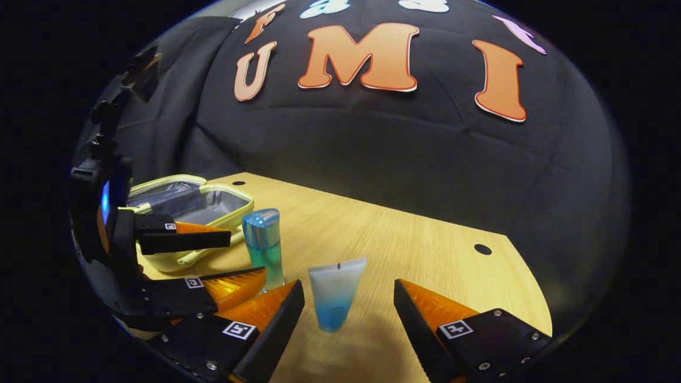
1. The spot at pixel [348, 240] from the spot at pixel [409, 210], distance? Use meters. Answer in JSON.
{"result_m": 0.253}
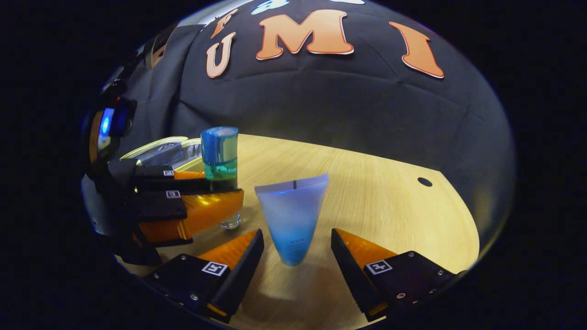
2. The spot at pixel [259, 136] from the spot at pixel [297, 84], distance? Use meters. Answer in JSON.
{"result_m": 0.324}
